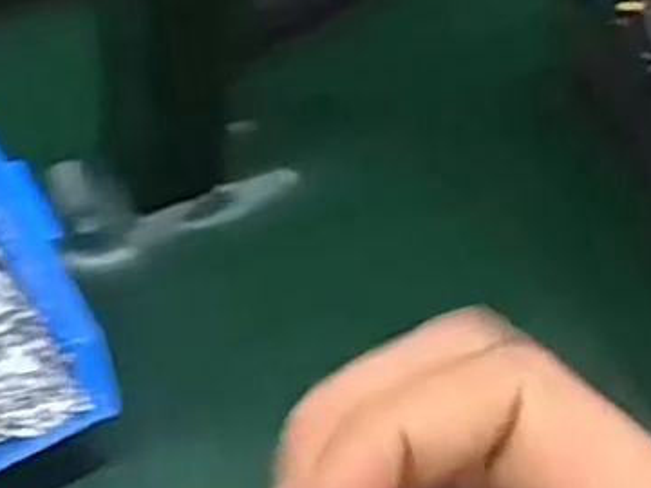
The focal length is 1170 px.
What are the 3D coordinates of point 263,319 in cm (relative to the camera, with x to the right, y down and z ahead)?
(-3.8, 4.6, 71.7)

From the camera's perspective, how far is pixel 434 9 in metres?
0.679

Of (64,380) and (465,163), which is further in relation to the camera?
(465,163)

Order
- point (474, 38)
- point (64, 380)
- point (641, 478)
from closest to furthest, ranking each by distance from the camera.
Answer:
point (641, 478) → point (64, 380) → point (474, 38)

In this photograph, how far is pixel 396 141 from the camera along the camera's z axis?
69.6 centimetres

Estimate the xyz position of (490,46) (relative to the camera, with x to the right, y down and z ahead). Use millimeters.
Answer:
(92, -111, 670)

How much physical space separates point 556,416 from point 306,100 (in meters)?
0.531

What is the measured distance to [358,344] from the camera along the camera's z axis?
703 millimetres

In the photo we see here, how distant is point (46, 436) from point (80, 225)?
115 mm

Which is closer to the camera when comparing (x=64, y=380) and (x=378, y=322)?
(x=64, y=380)

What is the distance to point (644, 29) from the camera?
1.619 feet

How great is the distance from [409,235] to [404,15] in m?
0.128

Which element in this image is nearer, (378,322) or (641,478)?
(641,478)

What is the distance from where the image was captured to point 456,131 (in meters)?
0.684

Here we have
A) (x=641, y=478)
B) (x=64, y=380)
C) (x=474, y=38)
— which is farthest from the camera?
(x=474, y=38)

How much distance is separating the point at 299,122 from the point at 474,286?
0.469 ft

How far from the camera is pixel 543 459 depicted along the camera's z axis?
19.0 centimetres

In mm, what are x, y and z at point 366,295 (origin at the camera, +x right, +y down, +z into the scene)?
(24, 31, 705)

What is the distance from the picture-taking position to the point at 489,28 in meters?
0.670

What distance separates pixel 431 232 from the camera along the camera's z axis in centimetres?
69.2

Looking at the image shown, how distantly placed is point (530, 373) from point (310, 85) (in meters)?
0.529

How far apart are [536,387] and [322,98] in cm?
52.7

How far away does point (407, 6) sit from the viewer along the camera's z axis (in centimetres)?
68.4
